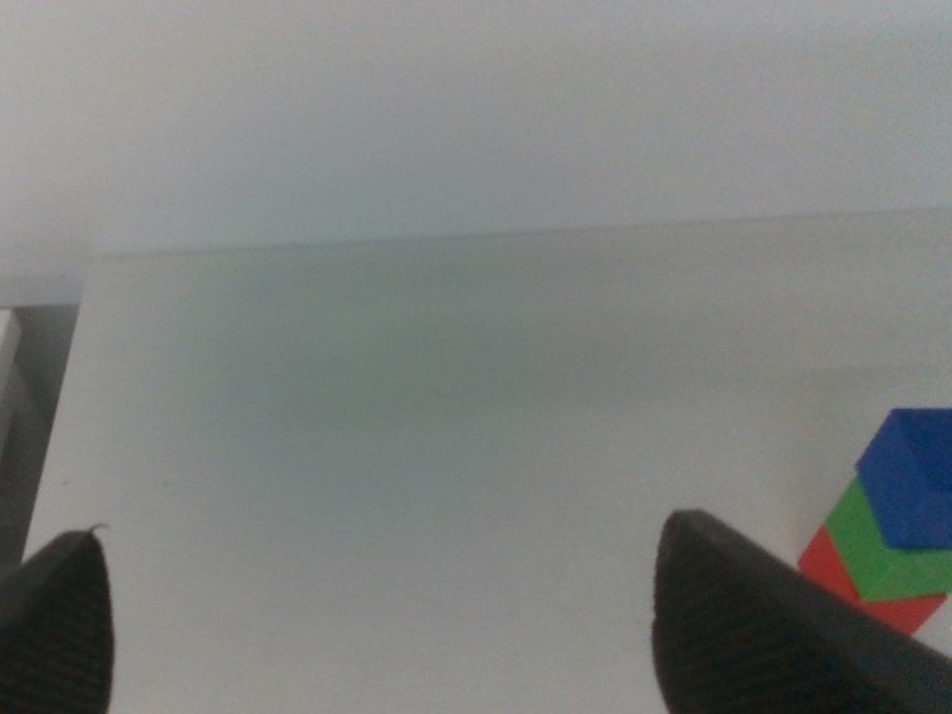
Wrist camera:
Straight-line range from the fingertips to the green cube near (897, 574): 0.44m.
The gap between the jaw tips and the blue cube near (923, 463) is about 0.39m.
